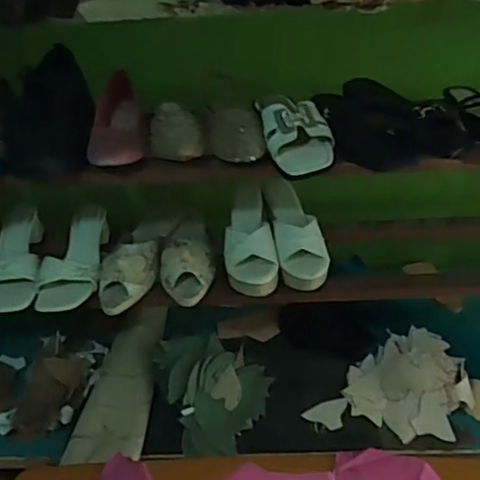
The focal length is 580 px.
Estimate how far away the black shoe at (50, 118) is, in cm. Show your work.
Edges: (61, 43), (41, 178)
Real size across the view ≈ 19.5 cm
Size in pixels = √((61 − 41)² + (178 − 43)²) = 136 px
Distance from the camera = focal length × real size / size in pixels = 580 × 19.5 / 136 = 83.2 cm
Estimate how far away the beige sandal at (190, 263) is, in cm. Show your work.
Edges: (188, 220), (188, 307)
Real size across the view ≈ 14.8 cm
Size in pixels = 307 − 220 = 87 px
Distance from the camera = focal length × real size / size in pixels = 580 × 14.8 / 87 = 98.7 cm
